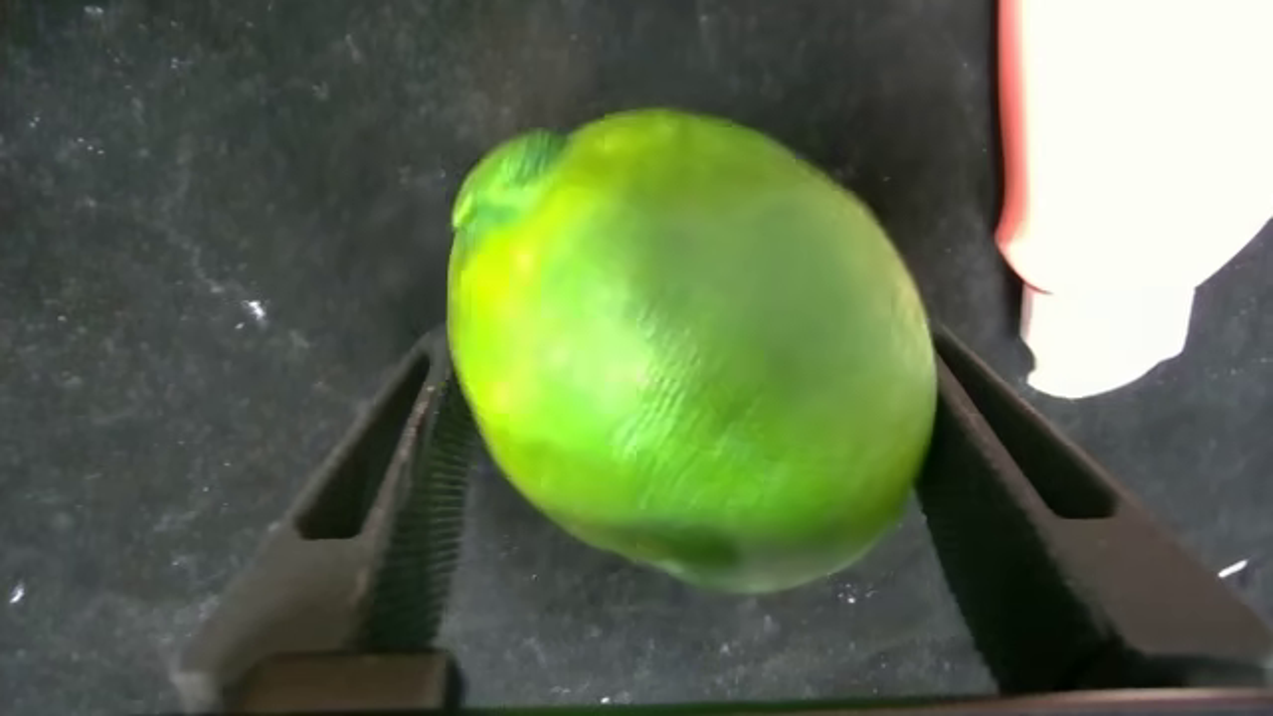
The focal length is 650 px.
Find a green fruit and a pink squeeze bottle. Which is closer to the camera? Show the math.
Green fruit: pixel (691, 347), depth ≈ 6.9 cm
Pink squeeze bottle: pixel (1134, 76), depth ≈ 10.4 cm
Compare the depths: 6.9 < 10.4
Closer to the camera: green fruit
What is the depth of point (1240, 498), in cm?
18.0
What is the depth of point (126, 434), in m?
0.12
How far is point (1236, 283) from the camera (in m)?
0.15
